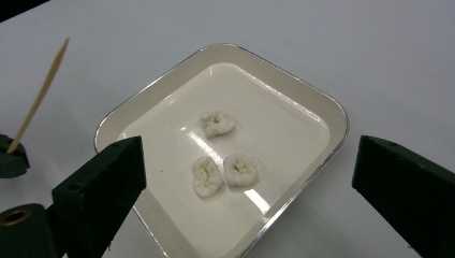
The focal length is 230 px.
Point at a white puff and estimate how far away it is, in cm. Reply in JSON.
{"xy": [207, 183], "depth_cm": 15.7}
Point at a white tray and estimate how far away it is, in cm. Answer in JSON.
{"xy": [290, 131], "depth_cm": 17.6}
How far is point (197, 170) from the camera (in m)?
0.16
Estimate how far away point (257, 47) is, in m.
0.24
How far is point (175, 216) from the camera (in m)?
0.15
